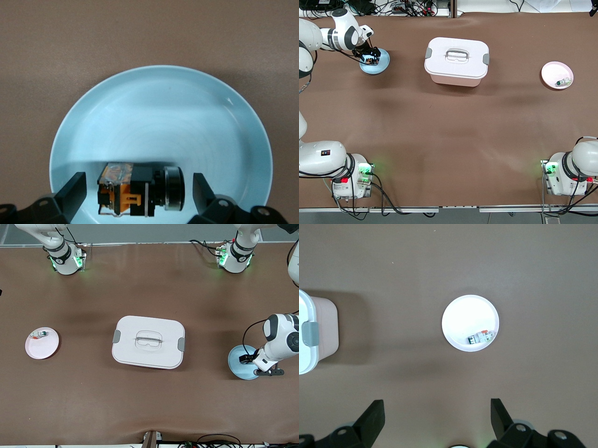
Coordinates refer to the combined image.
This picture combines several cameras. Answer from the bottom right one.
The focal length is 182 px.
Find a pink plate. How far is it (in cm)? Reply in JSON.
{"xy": [463, 317], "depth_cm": 59.5}
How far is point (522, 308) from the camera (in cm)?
58.7
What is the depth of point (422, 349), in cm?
62.5
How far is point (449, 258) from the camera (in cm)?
57.5
